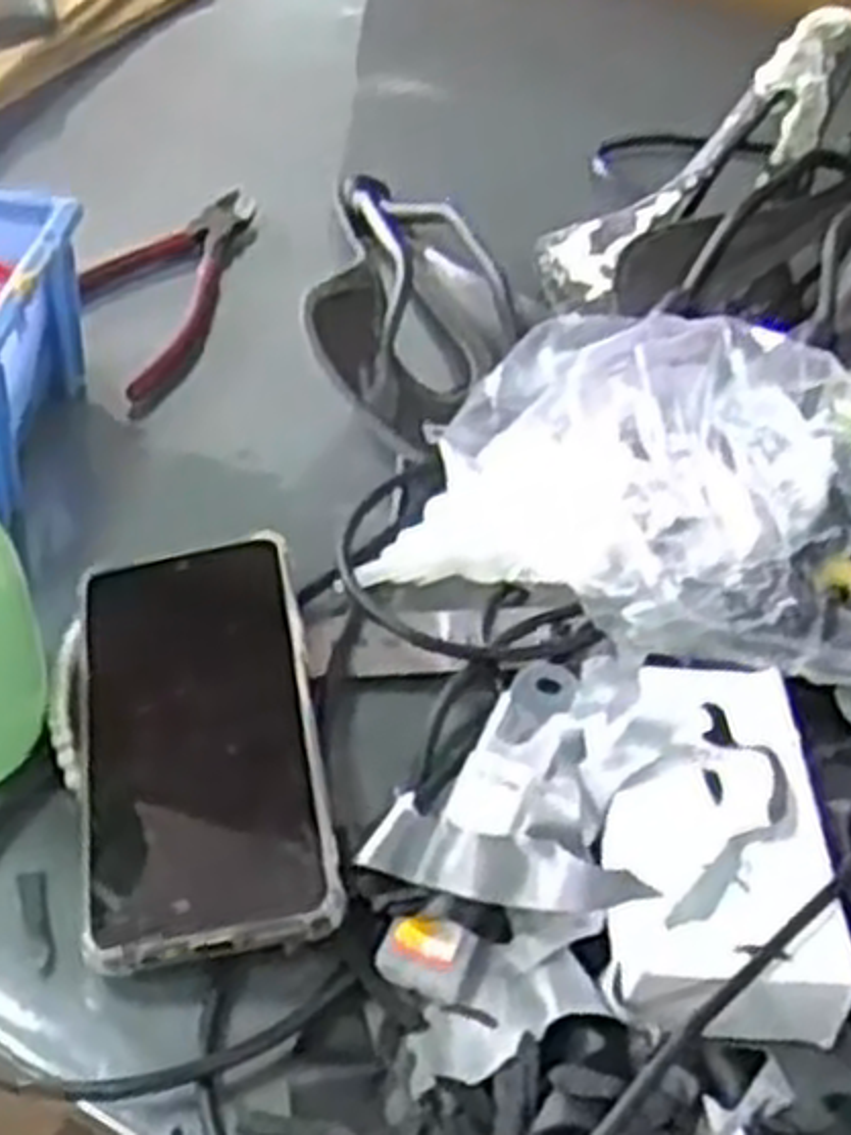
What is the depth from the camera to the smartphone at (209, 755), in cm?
50.9
